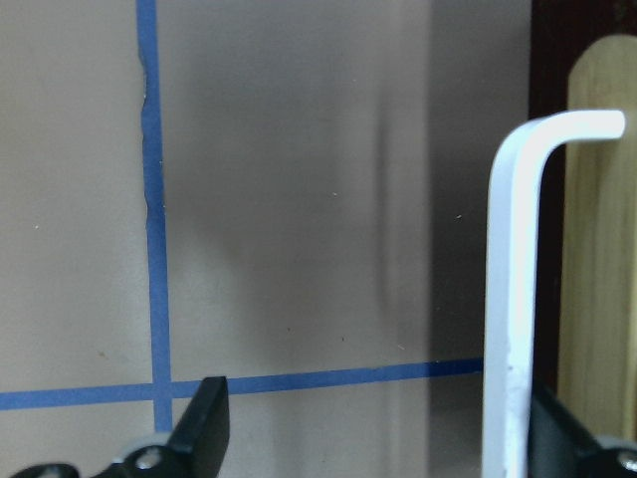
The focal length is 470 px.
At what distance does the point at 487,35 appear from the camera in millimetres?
283

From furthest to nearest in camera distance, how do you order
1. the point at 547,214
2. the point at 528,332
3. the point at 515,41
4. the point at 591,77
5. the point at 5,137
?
the point at 515,41 > the point at 5,137 > the point at 547,214 > the point at 591,77 > the point at 528,332

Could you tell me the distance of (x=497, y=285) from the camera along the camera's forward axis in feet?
0.449

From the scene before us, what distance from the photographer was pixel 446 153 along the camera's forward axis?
11.34 inches

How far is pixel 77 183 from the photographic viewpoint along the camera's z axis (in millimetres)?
250

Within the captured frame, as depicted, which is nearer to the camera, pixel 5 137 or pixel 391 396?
pixel 5 137

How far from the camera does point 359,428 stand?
0.301m

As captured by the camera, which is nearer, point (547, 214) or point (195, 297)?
point (547, 214)

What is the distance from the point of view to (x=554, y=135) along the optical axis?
13.8 centimetres

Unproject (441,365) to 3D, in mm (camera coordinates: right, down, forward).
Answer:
(75, 84, 306)

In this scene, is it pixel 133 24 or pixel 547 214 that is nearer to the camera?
pixel 547 214

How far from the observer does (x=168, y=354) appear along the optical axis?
0.271m

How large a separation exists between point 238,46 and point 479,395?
0.877 ft

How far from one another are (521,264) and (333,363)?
0.182m

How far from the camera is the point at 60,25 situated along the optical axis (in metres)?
0.238

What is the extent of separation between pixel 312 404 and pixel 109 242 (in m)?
0.155

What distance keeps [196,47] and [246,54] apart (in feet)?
0.088

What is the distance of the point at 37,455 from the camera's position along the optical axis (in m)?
0.265

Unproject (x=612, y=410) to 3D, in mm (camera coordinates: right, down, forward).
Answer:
(90, 54, 145)

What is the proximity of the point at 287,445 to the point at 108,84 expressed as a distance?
23.5cm

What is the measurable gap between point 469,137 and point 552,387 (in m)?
0.166

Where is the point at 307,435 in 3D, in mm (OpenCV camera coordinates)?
(-13, 125, 294)

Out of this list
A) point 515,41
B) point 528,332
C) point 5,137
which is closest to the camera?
point 528,332
